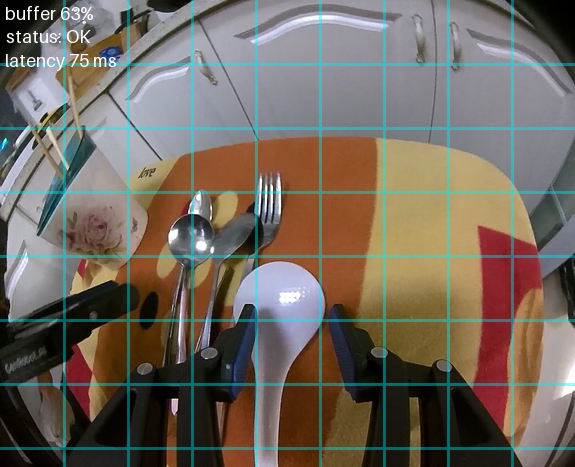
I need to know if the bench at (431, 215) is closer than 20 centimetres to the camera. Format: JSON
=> {"value": true}
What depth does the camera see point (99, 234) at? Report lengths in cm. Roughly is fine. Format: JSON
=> {"value_cm": 16}
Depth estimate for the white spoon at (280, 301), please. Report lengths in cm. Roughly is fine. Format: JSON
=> {"value_cm": 13}
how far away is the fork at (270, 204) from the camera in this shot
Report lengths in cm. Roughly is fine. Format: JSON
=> {"value_cm": 17}
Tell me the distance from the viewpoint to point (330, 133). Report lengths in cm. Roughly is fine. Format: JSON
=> {"value_cm": 47}
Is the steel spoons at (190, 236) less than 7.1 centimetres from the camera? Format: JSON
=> {"value": false}
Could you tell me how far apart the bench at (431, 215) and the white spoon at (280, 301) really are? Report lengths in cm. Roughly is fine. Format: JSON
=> {"value_cm": 12}
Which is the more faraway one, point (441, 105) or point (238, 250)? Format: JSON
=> {"value": "point (441, 105)"}
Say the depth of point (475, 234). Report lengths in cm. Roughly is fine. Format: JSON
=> {"value_cm": 12}
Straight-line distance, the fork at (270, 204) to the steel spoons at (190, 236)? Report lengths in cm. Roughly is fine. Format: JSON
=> {"value_cm": 7}
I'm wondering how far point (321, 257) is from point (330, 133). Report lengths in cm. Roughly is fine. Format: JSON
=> {"value_cm": 45}
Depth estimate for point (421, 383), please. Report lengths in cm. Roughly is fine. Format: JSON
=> {"value_cm": 6}
